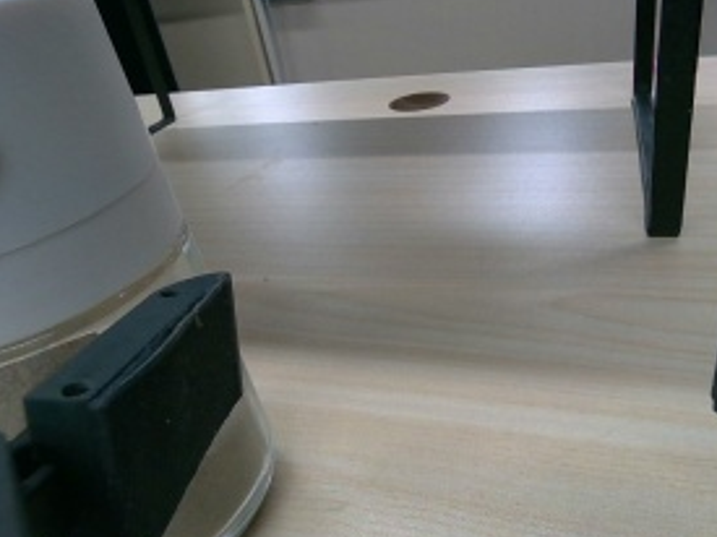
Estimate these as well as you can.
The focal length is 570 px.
Distance of the spot at pixel (551, 136) from the lens? Round it. Reply in plain English. -> The distance from the camera to the spot at pixel (551, 136) is 45 centimeters.
Distance of the white-capped jar seen at (14, 248) from the lens? Round it. Reply in plain English. -> The distance from the camera to the white-capped jar seen at (14, 248) is 14 centimeters.
Distance of the spot at pixel (395, 160) from the lens? Round it. Reply in plain English. -> The distance from the camera to the spot at pixel (395, 160) is 46 centimeters.
Distance of the spot at pixel (517, 110) from the lens? Round it. Reply in plain English. -> The distance from the camera to the spot at pixel (517, 110) is 51 centimeters.
Distance of the spot at pixel (614, 486) from the lens? Round it. Reply in plain English. -> The distance from the camera to the spot at pixel (614, 486) is 19 centimeters.
Distance of the spot at pixel (647, 358) from the lens? Round it. Reply in plain English. -> The distance from the camera to the spot at pixel (647, 358) is 23 centimeters.
